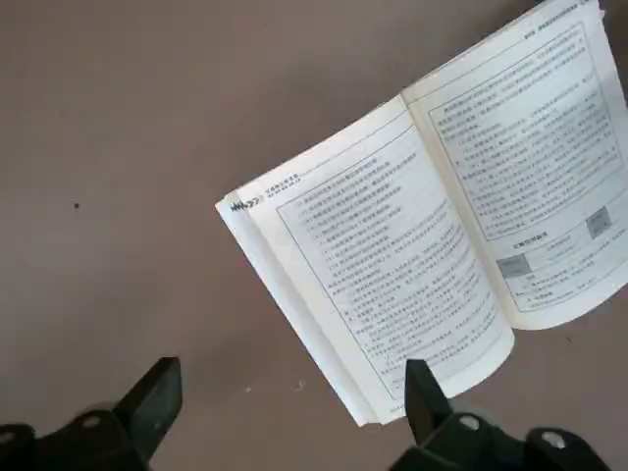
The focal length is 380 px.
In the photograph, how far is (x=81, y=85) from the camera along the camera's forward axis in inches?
9.86

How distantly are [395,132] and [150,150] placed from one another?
0.173 meters

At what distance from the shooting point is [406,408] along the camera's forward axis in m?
0.137

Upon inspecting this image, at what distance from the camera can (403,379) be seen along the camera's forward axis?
316 mm

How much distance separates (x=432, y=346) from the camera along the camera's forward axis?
307 mm

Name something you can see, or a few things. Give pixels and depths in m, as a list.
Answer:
- open book [392,266]: 0.283 m

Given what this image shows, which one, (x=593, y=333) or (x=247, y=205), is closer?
(x=247, y=205)

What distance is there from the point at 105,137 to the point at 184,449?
25.7cm

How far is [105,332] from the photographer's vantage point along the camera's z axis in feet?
0.938

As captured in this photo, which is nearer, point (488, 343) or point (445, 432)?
point (445, 432)

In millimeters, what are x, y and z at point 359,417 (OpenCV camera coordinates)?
(40, 161, 345)

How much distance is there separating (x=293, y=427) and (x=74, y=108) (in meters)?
0.303

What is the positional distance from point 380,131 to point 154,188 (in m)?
0.165

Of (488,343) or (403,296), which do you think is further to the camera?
(488,343)

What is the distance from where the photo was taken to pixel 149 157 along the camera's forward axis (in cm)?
26.8

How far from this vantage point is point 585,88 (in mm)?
300

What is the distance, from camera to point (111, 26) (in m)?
0.247

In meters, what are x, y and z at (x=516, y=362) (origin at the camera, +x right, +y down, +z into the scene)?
(0.197, 0.119, 0.370)
